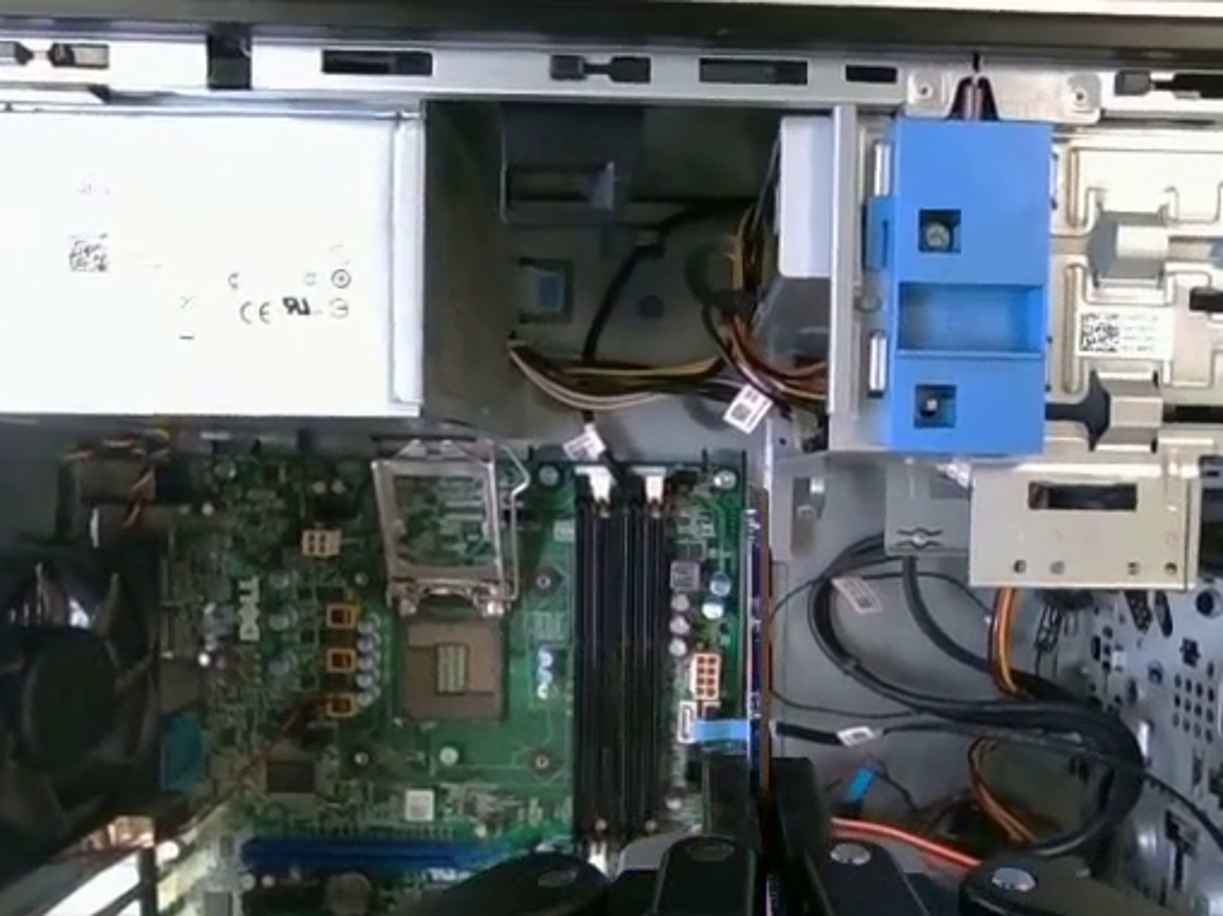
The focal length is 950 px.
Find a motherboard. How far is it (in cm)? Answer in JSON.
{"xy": [455, 659], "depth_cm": 39.0}
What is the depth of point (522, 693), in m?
0.392
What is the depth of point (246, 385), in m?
0.244
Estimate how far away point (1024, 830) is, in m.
0.367
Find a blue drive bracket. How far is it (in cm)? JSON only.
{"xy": [957, 241], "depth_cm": 23.3}
